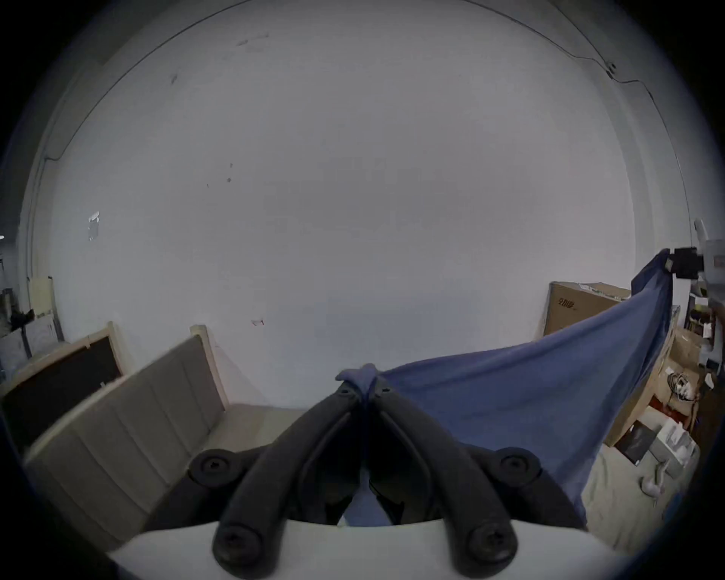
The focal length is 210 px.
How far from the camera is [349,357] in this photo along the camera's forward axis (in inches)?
30.22

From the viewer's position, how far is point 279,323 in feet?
2.413

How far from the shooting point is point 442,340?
771 mm

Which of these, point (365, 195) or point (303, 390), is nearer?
point (365, 195)

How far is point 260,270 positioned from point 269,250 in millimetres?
79

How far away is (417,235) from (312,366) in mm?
613

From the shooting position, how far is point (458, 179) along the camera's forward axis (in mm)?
664

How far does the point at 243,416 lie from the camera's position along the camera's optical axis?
704 mm

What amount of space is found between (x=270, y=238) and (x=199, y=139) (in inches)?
23.69

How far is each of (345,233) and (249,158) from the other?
1.548 feet

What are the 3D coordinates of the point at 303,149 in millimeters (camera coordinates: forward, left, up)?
(627, 206, 494)

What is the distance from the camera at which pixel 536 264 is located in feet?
2.407

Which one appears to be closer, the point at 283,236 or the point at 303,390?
the point at 283,236

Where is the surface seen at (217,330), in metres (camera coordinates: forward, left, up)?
(0.730, 0.584, -0.158)

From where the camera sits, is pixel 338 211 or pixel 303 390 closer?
pixel 338 211

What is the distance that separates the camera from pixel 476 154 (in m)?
0.644

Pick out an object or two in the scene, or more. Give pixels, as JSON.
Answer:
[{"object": "padded headboard", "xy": [129, 403]}]

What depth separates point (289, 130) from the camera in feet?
1.994
